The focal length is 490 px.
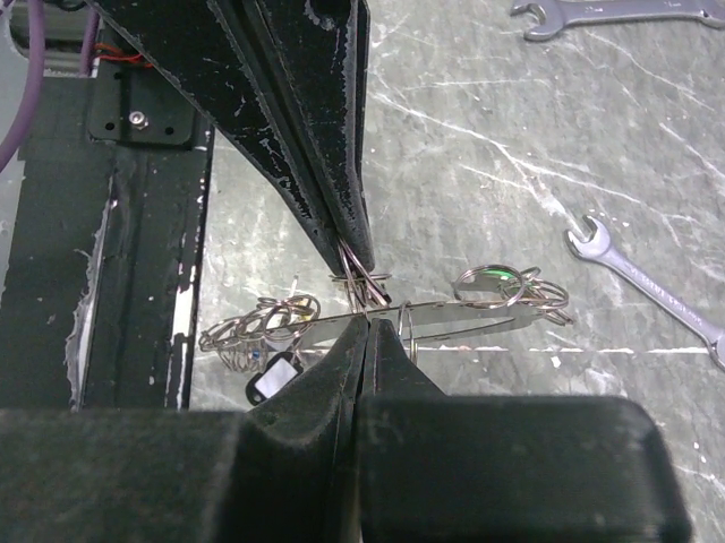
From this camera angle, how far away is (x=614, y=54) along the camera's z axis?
1.359 feet

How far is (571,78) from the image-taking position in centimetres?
40.5

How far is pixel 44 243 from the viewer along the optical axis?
1.102 feet

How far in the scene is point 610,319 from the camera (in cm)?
36.1

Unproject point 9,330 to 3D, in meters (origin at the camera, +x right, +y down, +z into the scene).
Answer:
(-0.223, 0.038, 0.322)

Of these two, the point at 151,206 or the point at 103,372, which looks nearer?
the point at 103,372

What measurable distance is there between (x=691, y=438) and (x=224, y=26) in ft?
1.34

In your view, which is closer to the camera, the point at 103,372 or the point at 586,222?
the point at 103,372

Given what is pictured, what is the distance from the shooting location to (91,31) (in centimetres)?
36.8

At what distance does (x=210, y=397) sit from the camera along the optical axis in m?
0.33

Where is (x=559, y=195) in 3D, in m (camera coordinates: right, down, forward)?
(0.156, -0.061, 0.380)

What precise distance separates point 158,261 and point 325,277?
11.4 cm

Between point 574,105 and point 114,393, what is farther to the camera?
point 574,105

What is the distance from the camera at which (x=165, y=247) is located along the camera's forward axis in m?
0.34

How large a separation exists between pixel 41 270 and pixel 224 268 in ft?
0.38

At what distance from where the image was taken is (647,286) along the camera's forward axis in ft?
1.21

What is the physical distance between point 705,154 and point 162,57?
458 millimetres
